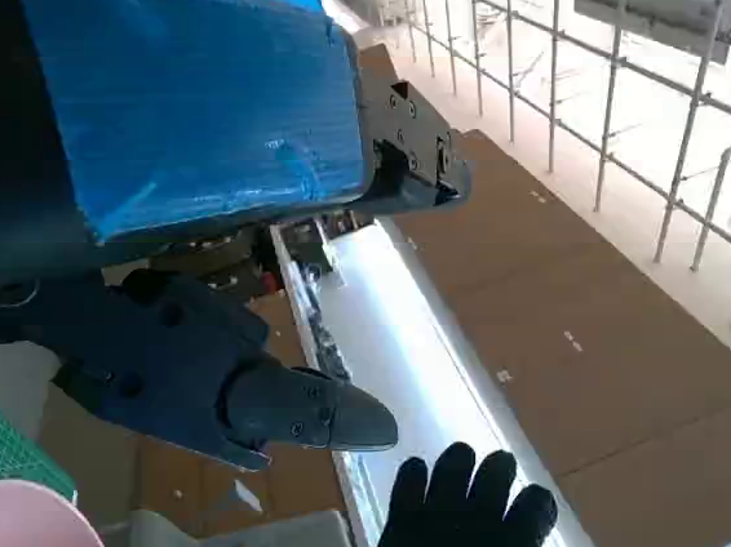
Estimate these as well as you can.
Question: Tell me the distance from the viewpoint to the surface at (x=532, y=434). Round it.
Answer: Roughly 6 ft

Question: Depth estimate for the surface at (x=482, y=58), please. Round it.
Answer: Roughly 13 ft

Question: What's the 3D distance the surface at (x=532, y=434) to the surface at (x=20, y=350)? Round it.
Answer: Roughly 6 ft

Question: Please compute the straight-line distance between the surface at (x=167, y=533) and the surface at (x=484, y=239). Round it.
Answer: Roughly 6 ft

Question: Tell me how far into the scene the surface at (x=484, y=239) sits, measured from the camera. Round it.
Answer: Roughly 9 ft

